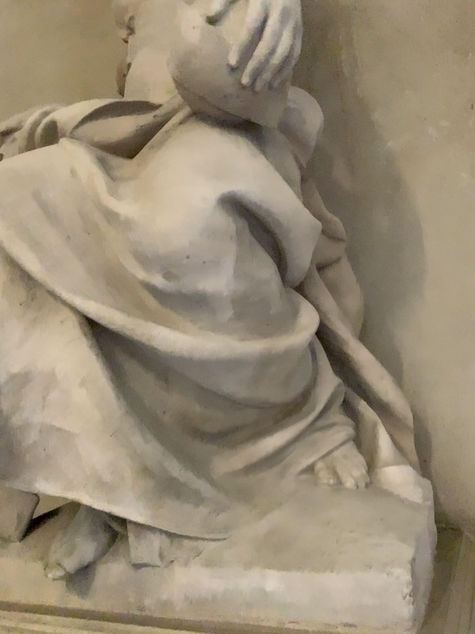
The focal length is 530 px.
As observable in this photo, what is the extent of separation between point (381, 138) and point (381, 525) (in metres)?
1.55

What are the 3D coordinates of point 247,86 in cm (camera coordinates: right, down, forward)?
(2, -57, 133)

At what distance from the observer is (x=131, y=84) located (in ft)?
6.54

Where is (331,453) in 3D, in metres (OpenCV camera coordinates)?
(0.29, 0.43, 1.65)

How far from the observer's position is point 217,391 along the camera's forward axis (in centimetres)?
146

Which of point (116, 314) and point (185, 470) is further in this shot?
point (185, 470)

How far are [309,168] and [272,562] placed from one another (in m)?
1.67

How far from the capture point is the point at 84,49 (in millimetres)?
2902

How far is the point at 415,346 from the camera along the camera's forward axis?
81.2 inches

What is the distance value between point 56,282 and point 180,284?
11.9 inches

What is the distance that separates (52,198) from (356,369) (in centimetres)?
110

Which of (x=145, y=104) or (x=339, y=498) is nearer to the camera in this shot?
(x=339, y=498)

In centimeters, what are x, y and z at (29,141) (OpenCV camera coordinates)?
(-72, -60, 183)

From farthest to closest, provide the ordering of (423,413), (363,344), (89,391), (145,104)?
(363,344) → (423,413) → (145,104) → (89,391)

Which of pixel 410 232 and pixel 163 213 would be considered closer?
pixel 163 213

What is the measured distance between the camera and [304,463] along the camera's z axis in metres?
1.60

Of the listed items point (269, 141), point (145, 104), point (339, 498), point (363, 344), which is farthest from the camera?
point (363, 344)

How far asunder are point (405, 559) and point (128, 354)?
2.77 ft

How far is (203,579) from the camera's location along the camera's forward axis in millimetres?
1341

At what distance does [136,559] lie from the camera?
4.65ft

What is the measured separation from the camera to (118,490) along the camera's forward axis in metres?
1.38

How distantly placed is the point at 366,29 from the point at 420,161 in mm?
667

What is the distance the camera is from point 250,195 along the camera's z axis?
4.34ft
